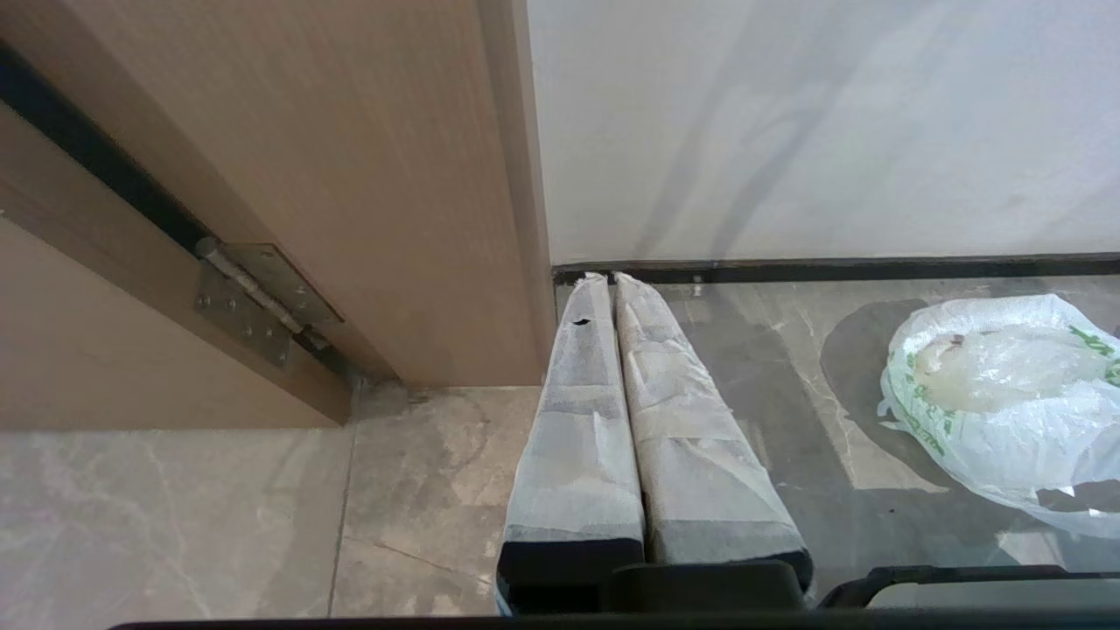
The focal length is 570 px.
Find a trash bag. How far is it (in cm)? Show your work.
Location: (1001, 374)
Endpoints: (1000, 298), (1000, 502)
Apparent size = 502 - 298 = 204 px
Physical size ≈ 21.9 cm
Distance = focal length · physical size / apparent size = 570 · 21.9 / 204 = 61.2 cm
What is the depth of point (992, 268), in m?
0.790
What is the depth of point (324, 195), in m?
0.374
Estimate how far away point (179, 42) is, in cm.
26.8
